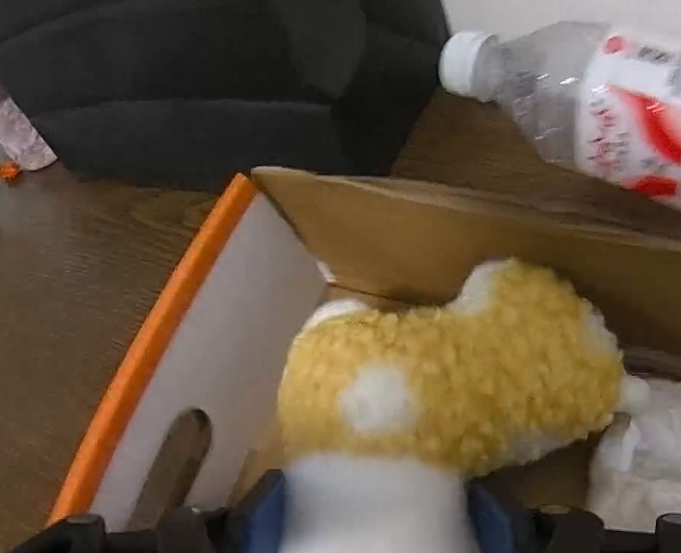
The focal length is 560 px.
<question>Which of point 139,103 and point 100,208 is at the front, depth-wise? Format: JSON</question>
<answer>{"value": "point 139,103"}</answer>
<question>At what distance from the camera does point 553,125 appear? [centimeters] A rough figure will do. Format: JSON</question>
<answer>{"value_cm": 21}</answer>
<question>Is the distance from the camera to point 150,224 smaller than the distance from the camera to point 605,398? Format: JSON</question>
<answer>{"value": false}</answer>
